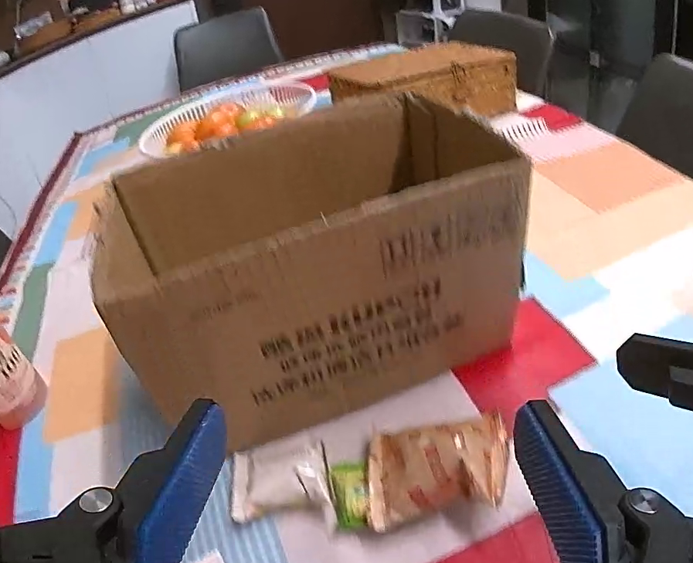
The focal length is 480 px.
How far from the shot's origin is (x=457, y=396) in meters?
0.30

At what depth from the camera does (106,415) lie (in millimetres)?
334

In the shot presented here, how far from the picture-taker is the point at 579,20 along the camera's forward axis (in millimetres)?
1499

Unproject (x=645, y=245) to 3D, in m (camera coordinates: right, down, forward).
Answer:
(0.284, -0.035, 0.388)

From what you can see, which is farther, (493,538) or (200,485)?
(493,538)

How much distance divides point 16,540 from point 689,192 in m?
0.61

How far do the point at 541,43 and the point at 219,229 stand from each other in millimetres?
700

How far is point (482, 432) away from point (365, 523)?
83 millimetres

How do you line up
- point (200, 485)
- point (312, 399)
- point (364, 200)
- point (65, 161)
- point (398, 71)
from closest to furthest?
point (200, 485), point (312, 399), point (364, 200), point (398, 71), point (65, 161)

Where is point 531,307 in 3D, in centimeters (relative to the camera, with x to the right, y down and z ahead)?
(14.6, 2.1, 35.5)

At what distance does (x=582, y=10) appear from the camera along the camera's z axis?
1.45m

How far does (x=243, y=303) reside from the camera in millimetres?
218

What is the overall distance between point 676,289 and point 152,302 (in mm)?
393

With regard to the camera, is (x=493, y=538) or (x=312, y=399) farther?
(x=312, y=399)

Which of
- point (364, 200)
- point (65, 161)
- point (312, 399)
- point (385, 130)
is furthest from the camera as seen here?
point (65, 161)

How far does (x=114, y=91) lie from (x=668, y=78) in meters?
1.93

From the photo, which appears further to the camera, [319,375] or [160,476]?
[319,375]

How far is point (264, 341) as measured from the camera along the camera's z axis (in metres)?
0.24

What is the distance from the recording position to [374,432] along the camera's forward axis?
0.28 meters

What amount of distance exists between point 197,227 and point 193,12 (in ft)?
5.76

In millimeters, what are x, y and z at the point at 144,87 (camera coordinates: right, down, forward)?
(-852, -808, 1748)

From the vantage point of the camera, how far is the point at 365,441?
288 millimetres

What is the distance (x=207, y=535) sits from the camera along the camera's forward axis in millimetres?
251
